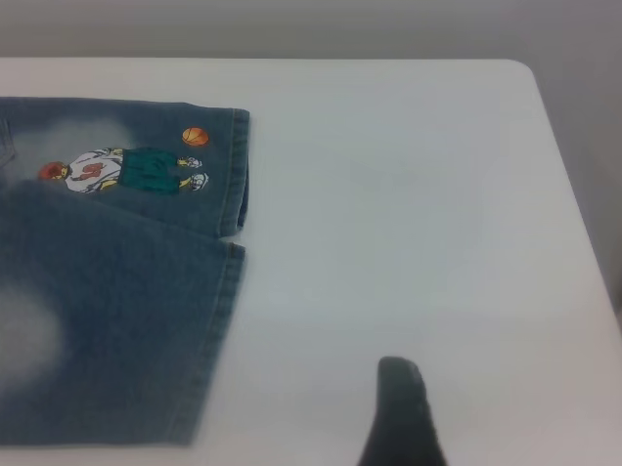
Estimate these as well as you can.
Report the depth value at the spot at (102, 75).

73.2 cm

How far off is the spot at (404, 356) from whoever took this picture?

47.4 cm

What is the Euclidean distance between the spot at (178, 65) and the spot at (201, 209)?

26.4 cm

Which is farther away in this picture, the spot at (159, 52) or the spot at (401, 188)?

The spot at (159, 52)

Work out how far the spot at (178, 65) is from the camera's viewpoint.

74.4 cm

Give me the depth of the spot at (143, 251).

52.4 cm

